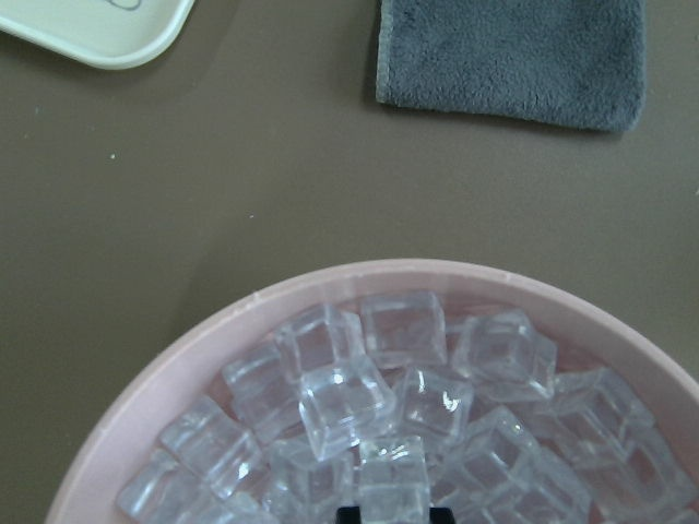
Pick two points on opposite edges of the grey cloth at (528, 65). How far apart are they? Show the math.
Physical span ≈ 12.1 cm
Edges: (378, 65), (644, 65)
Apparent span = 644 − 378 = 266 px
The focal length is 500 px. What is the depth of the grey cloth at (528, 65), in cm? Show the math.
Distance = focal length × physical span ÷ apparent span = 500 × 12.1 ÷ 266 = 22.7 cm
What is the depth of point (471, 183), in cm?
24.1
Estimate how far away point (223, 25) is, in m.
0.255
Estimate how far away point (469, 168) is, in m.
0.242
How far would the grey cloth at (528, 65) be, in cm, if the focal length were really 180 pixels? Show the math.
Distance = focal length × physical span ÷ apparent span = 180 × 12.1 ÷ 266 = 8.2 cm
